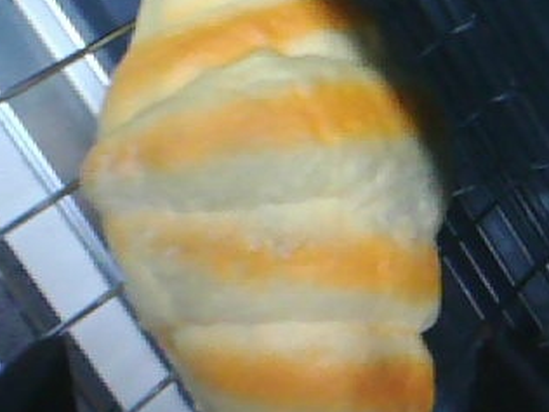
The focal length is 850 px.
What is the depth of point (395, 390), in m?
0.161
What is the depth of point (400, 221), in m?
0.158
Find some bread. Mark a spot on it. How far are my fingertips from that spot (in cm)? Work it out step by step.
Where the fingertips would meet: at (289, 395), depth ~ 11.7 cm
Bread: at (261, 178), depth ~ 14.6 cm
Forward = object depth - fingertip depth = 14.6 - 11.7 = 2.9 cm
Right of the fingertips ~ -0.5 cm
Down from the fingertips ~ -2.9 cm
Straight-line distance = sqrt(forward**2 + right**2 + down**2) = sqrt(2.9**2 + (-0.5)**2 + (-2.9)**2) = 4.1 cm
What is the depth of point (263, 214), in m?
0.148
